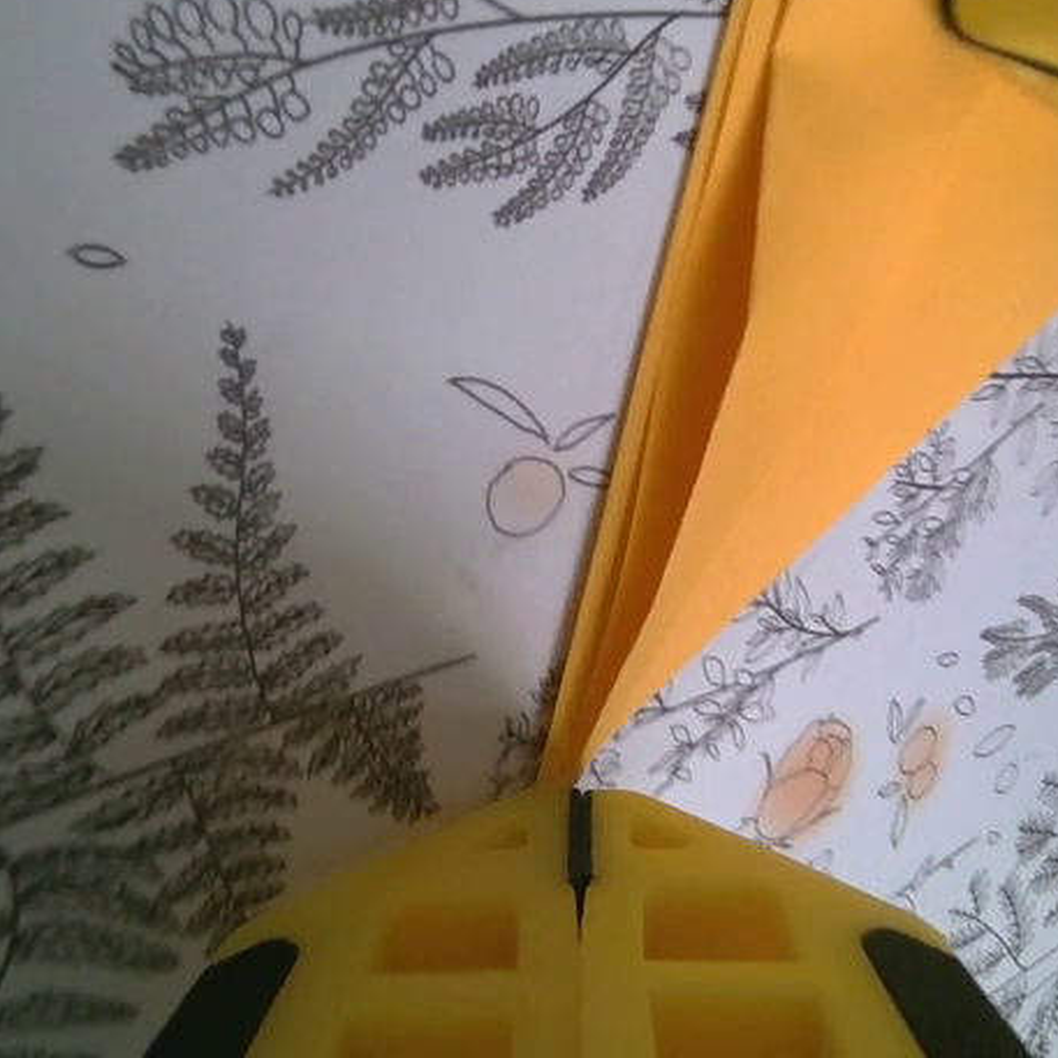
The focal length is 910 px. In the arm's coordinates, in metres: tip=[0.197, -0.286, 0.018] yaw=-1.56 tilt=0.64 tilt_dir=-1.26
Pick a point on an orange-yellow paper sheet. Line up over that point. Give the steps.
Orange-yellow paper sheet: pixel (890, 214)
Where the gripper would land: (551, 811)
Offset right in the image ~ 0.046 m
Offset up in the image ~ 0.062 m
Image right, in the arm's axes = (cos(yaw), sin(yaw)) = (cos(-1.56), sin(-1.56)) = (0.011, -1.000)
Image up, in the arm's axes = (-sin(yaw), cos(yaw)) = (1.000, 0.011)
Move = offset right * image right + offset up * image up = 0.046 * (0.011, -1.000) + 0.062 * (1.000, 0.011) = (0.063, -0.045) m
New position = tip + move = (0.197, -0.286) + (0.063, -0.045) = (0.260, -0.331) m
Distance to move = sqrt(0.063**2 + (-0.045)**2) = 0.077 m
Lined up to begin with (within 0.02 m)? 0.077 >= 0.02, so no
